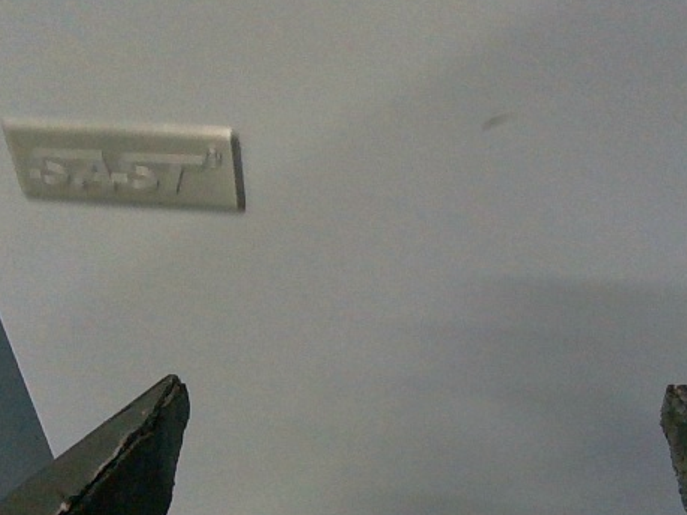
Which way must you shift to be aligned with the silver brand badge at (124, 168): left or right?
left

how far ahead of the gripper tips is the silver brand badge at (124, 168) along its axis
12.6 centimeters

